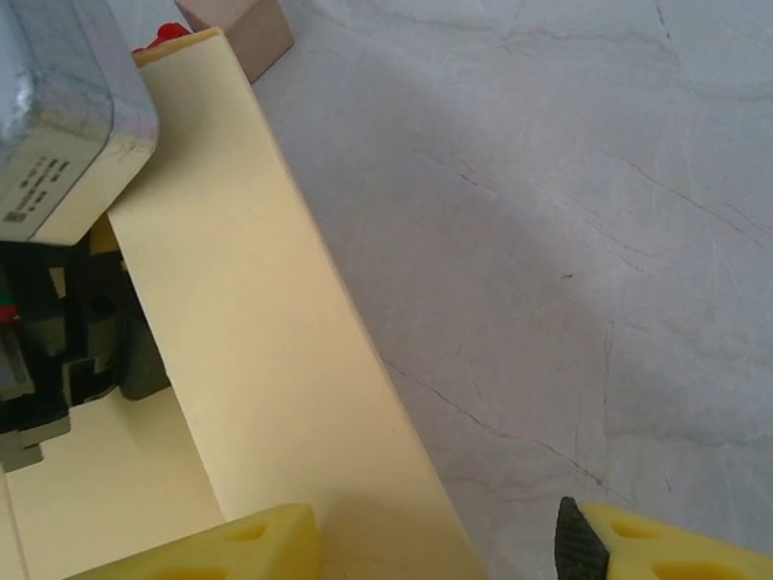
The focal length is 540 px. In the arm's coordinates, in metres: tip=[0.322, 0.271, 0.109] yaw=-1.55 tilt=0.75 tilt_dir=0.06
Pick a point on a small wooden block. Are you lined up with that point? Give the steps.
Small wooden block: at (256, 30)
Going straight down, the gripper lands at: (440, 531)
Gap right in the image: about -0.077 m
Gap up in the image: about 0.192 m
Image right, in the arm's axes = (cos(yaw), sin(yaw)) = (cos(-1.55), sin(-1.55)) = (0.021, -1.000)
Image up, in the arm's axes = (-sin(yaw), cos(yaw)) = (1.000, 0.021)
Move = gap right * image right + gap up * image up = -0.077 * (0.021, -1.000) + 0.192 * (1.000, 0.021) = (0.190, 0.081) m
Target = tip + move = (0.322, 0.271) + (0.190, 0.081) = (0.512, 0.352) m
Length of the move = sqrt(0.190^2 + 0.081^2) = 0.207 m
Lined up (within 0.02 m)? 0.207 >= 0.02, so no
